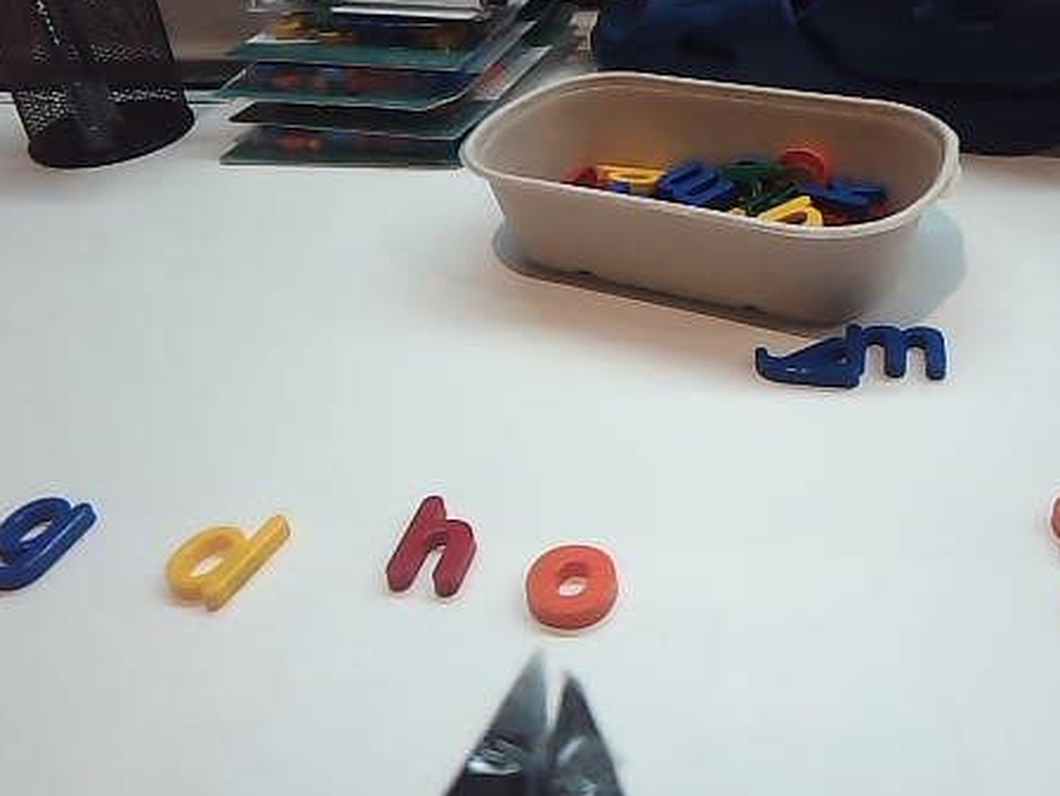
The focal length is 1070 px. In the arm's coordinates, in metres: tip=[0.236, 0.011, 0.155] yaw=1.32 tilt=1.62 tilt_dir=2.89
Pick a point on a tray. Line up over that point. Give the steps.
Tray: pixel (704, 232)
Where the gripper would land: below the picture
Offset right in the picture: about 0.016 m
Offset up in the picture: about 0.269 m
Picture right, in the arm's axes = (cos(yaw), sin(yaw)) = (cos(1.32), sin(1.32)) = (0.248, 0.969)
Picture up, in the arm's axes = (-sin(yaw), cos(yaw)) = (-0.969, 0.248)
Move = offset right * picture right + offset up * picture up = 0.016 * (0.248, 0.969) + 0.269 * (-0.969, 0.248) = (-0.257, 0.082) m
Goal = tip + move = (0.236, 0.011) + (-0.257, 0.082) = (-0.021, 0.093) m
Length of the move = sqrt((-0.257)^2 + 0.082^2) = 0.270 m
Lined up already (within 0.02 m)? 0.270 >= 0.02, so no
